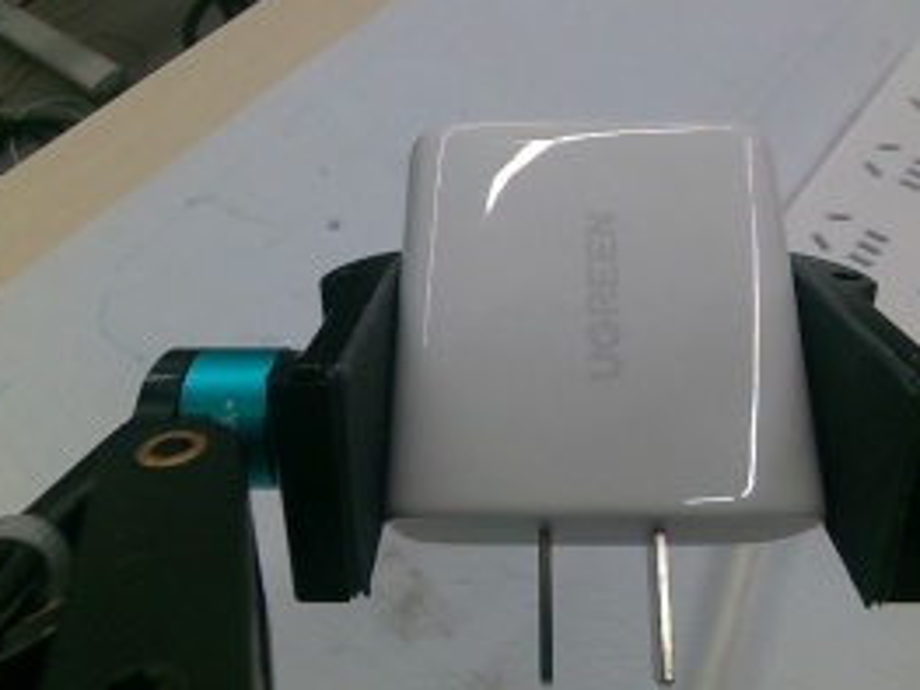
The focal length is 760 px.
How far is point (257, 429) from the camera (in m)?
0.082
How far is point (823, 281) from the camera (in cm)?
9.5
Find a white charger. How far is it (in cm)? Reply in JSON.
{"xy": [599, 401], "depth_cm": 9.1}
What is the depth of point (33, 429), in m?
0.278
